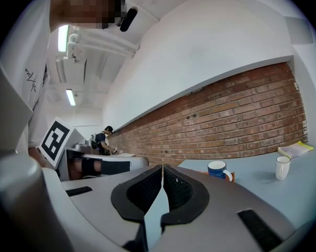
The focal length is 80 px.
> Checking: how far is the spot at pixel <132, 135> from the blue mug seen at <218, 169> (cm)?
My estimate is 158 cm.
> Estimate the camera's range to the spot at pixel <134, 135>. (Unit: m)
About 1.56 m from the camera.
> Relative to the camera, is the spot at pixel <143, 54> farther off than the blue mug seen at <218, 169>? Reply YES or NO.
YES
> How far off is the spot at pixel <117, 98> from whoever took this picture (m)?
It's about 1.87 m away.
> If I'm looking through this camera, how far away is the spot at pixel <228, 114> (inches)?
It's 20 in away.
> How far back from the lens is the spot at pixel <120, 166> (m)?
The spot at pixel <120, 166> sits about 0.11 m away.
